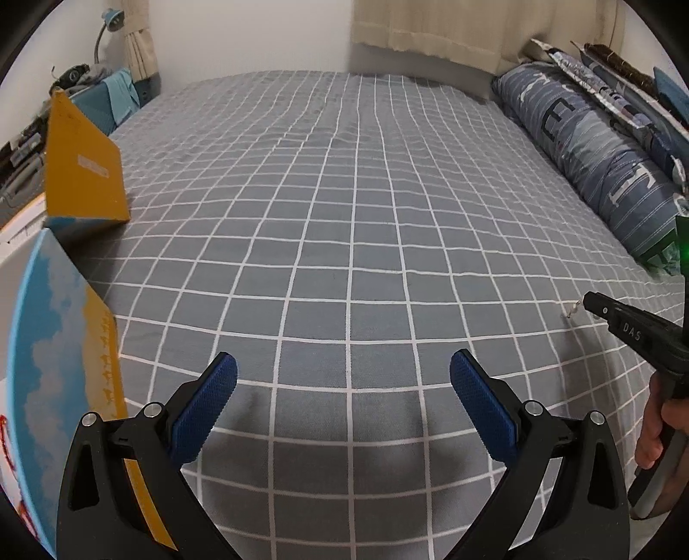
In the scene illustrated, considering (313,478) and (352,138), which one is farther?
(352,138)

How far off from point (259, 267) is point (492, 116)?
3.042ft

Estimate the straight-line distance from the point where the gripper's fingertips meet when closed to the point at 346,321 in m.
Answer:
0.072

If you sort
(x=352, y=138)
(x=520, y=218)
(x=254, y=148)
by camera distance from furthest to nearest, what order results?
(x=352, y=138) > (x=254, y=148) > (x=520, y=218)

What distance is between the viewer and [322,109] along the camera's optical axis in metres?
0.587

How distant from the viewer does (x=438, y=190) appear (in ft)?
1.181

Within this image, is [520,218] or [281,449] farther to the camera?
[520,218]

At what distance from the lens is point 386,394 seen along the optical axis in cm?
16.7

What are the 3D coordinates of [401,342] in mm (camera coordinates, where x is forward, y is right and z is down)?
(193, 45, 45)

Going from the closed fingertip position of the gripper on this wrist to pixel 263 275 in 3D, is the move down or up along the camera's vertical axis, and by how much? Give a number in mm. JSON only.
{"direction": "up", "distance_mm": 41}

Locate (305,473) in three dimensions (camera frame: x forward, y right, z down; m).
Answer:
(0.132, -0.023, 0.118)

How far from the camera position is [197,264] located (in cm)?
23.1

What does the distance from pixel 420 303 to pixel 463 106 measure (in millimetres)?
833

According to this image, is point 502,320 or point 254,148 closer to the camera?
point 502,320

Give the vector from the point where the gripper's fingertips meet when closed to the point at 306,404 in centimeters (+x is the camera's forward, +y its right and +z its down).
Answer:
(3.0, -2.4, 4.5)

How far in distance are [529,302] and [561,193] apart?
1.500 feet

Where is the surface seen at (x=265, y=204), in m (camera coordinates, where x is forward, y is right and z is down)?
(0.303, -0.094, -0.095)

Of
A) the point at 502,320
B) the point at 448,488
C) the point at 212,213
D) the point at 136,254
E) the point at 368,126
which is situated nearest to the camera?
the point at 448,488

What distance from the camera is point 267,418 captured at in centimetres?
15.2

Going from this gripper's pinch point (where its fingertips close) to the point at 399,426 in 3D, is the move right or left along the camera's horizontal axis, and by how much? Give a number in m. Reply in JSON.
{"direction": "right", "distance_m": 0.038}

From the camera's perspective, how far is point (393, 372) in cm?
17.7

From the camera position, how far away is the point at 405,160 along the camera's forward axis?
42.1 cm

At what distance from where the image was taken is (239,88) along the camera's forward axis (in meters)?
0.659

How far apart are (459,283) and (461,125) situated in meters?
0.625

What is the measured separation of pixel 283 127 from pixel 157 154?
298mm

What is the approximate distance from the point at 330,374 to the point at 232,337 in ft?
0.258

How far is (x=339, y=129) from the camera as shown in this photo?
1.615 feet
